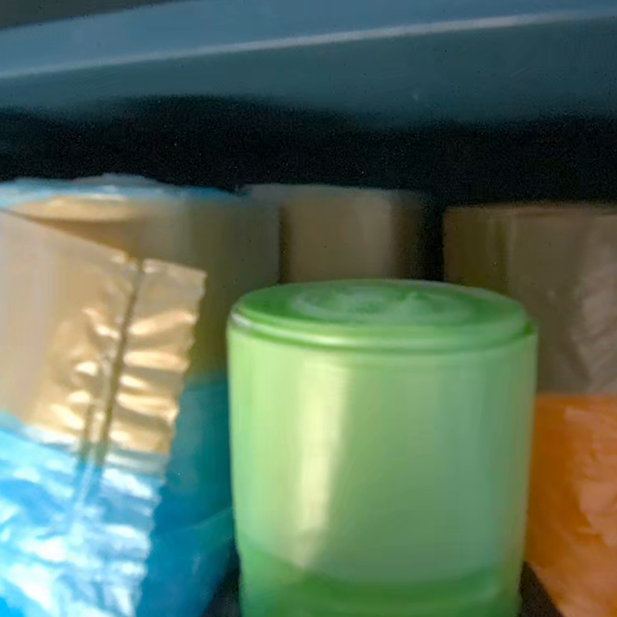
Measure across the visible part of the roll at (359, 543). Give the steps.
Actual size ≈ 4.0 cm
Edge pixels: (237, 543), (522, 543)
Size in the image = 522 - 237 = 285 px
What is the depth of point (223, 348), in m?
0.078
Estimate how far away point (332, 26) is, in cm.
7.0
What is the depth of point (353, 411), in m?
0.066
